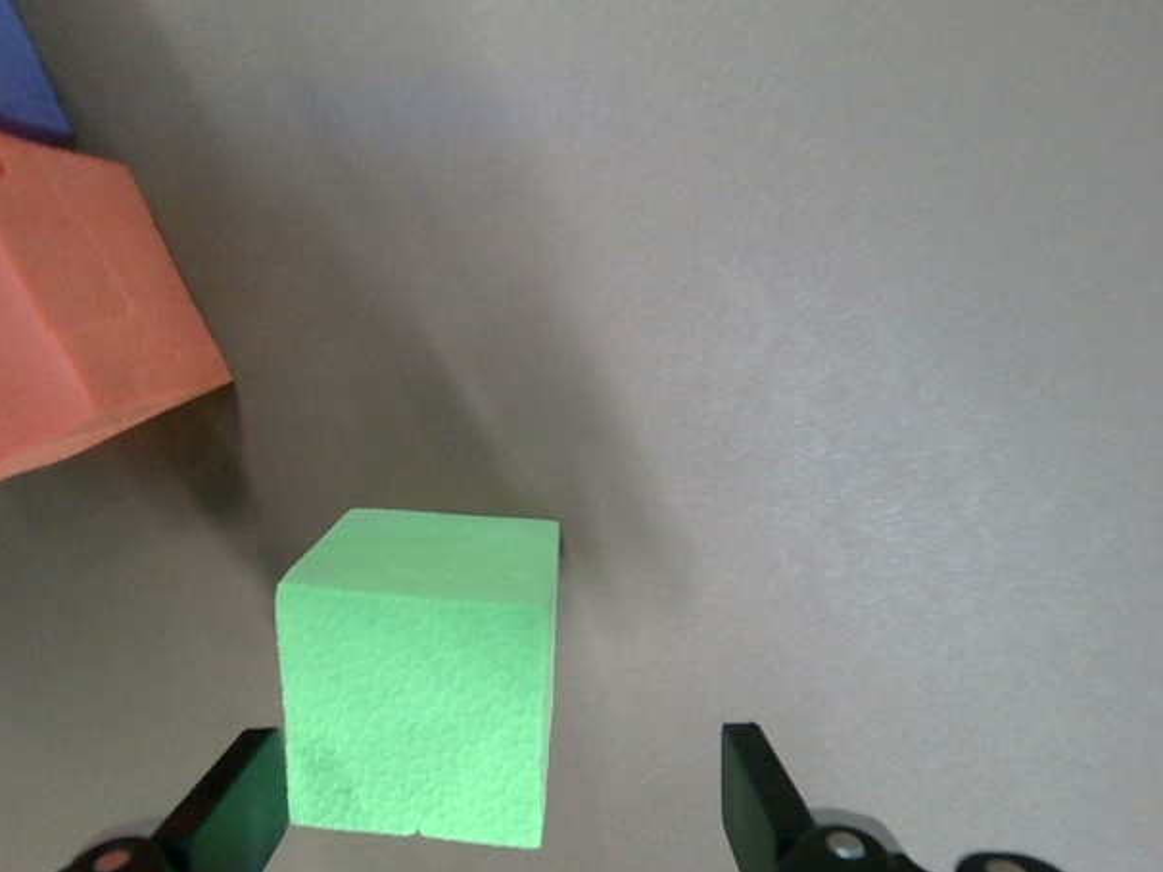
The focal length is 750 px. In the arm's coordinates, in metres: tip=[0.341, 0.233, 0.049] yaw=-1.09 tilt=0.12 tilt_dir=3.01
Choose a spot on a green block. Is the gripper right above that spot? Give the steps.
Green block: at (425, 673)
Going straight down, the gripper lands at: (504, 734)
Offset right in the image: about -0.016 m
Offset up in the image: about 0.016 m
Image right, in the arm's axes = (cos(yaw), sin(yaw)) = (cos(-1.09), sin(-1.09)) = (0.462, -0.887)
Image up, in the arm's axes = (-sin(yaw), cos(yaw)) = (0.887, 0.462)
Move = offset right * image right + offset up * image up = -0.016 * (0.462, -0.887) + 0.016 * (0.887, 0.462) = (0.007, 0.022) m
Target = tip + move = (0.341, 0.233) + (0.007, 0.022) = (0.348, 0.255) m
Length of the move = sqrt(0.007^2 + 0.022^2) = 0.023 m
Lined up (within 0.02 m)? 0.023 >= 0.02, so no
